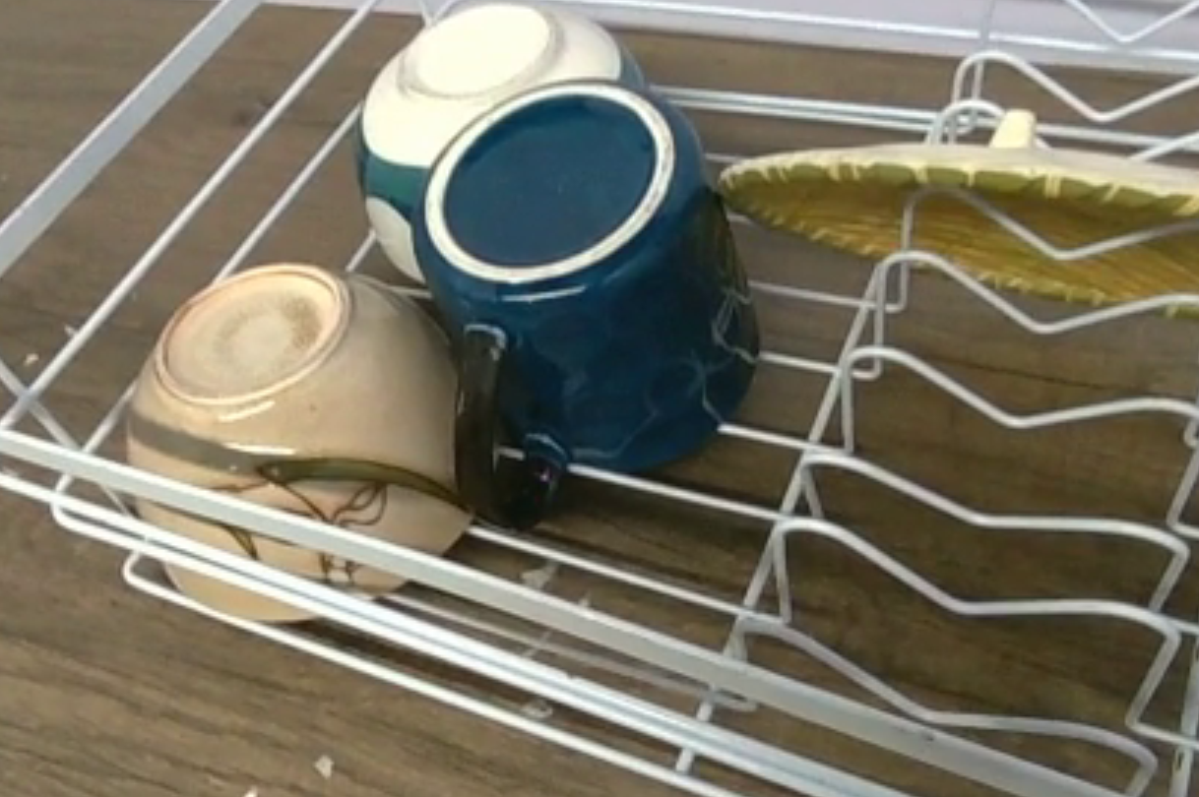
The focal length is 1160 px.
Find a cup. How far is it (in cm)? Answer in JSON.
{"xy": [577, 249], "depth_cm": 29.8}
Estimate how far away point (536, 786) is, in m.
0.32
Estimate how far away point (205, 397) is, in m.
0.32
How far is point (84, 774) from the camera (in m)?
0.35
